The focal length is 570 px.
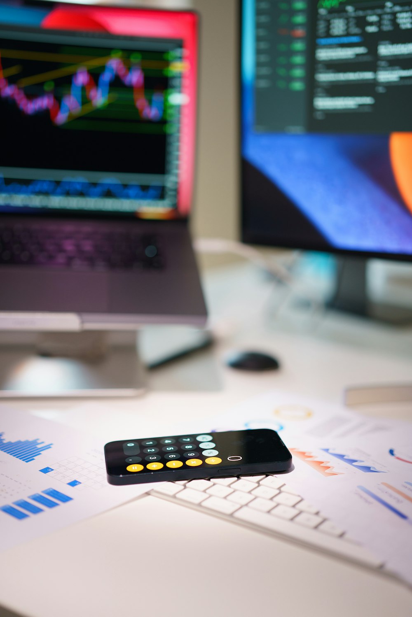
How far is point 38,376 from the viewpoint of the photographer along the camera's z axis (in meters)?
0.65

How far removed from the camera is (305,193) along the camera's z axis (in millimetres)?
769

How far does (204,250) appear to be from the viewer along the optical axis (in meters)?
1.12

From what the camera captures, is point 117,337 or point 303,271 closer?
point 117,337

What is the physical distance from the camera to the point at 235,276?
121 centimetres

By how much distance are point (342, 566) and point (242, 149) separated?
1.96ft

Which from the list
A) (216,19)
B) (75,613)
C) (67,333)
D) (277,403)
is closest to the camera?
(75,613)

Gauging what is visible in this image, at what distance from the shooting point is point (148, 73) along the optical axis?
76 centimetres

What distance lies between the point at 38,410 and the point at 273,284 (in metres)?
0.64

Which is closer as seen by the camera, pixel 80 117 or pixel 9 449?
pixel 9 449

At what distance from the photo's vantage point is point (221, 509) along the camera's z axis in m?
0.40

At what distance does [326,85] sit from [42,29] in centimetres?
37

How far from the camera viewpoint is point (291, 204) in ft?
2.58

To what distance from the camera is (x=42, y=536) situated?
37 centimetres

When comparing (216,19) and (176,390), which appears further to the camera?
(216,19)

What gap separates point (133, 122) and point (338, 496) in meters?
0.55

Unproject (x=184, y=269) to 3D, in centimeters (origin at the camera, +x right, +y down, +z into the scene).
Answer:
(-3, -5, 71)

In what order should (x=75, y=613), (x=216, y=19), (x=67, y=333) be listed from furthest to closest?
(x=216, y=19), (x=67, y=333), (x=75, y=613)

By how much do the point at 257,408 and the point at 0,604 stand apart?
1.01 ft

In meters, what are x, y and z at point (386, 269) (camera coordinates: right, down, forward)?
(0.35, -0.08, 1.12)

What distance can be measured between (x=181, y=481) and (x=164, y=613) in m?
0.13

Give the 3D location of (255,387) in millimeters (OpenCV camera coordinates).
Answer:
(57, 92, 660)

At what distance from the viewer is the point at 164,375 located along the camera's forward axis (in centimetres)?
69
